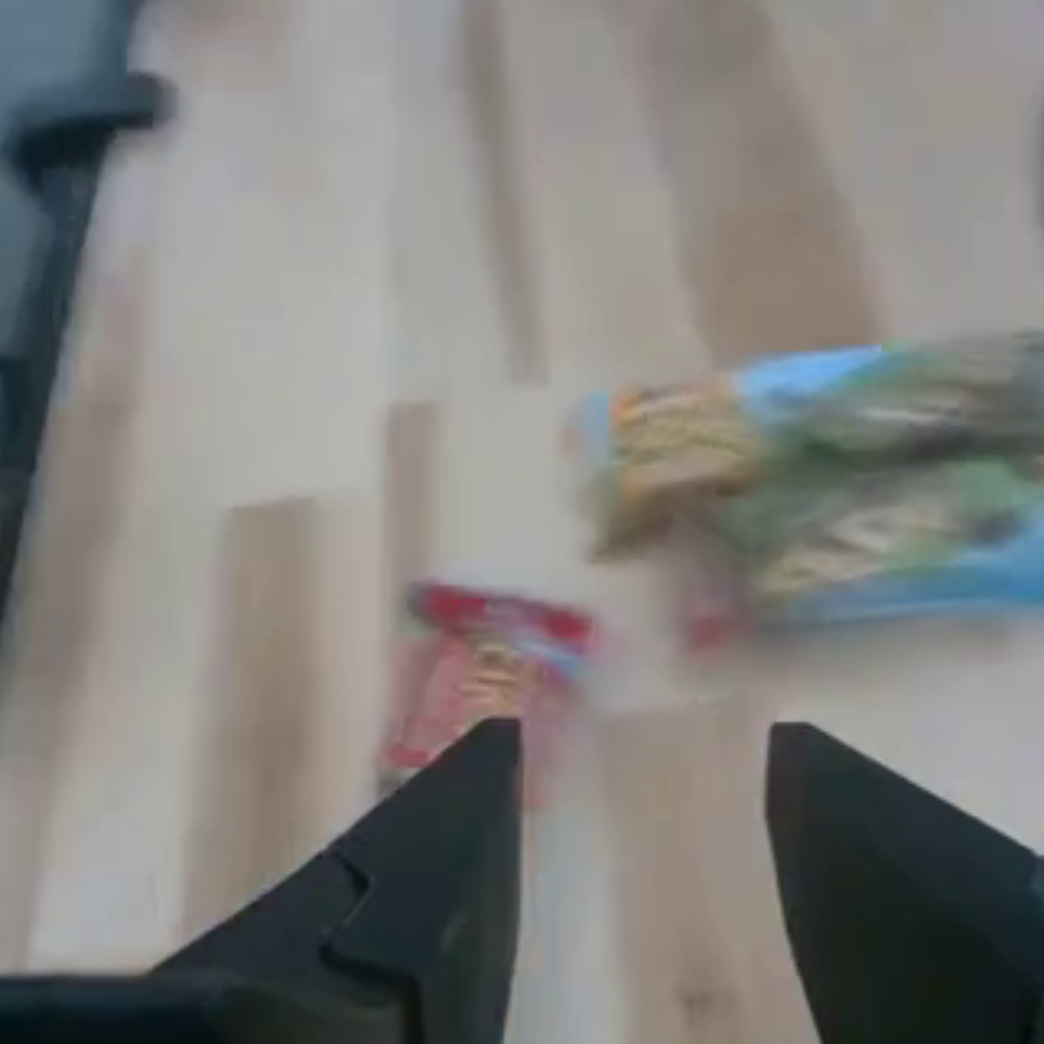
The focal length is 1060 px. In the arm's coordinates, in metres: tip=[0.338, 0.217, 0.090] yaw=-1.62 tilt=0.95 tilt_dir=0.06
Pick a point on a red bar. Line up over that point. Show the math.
Red bar: pixel (476, 678)
Where the gripper would land: (681, 985)
Offset right in the image ~ -0.039 m
Offset up in the image ~ 0.059 m
Image right, in the arm's axes = (cos(yaw), sin(yaw)) = (cos(-1.62), sin(-1.62)) = (-0.049, -0.999)
Image up, in the arm's axes = (-sin(yaw), cos(yaw)) = (0.999, -0.049)
Move = offset right * image right + offset up * image up = -0.039 * (-0.049, -0.999) + 0.059 * (0.999, -0.049) = (0.061, 0.036) m
New position = tip + move = (0.338, 0.217) + (0.061, 0.036) = (0.399, 0.253) m
Length of the move = sqrt(0.061**2 + 0.036**2) = 0.071 m
Lined up already (within 0.02 m)? 0.071 >= 0.02, so no
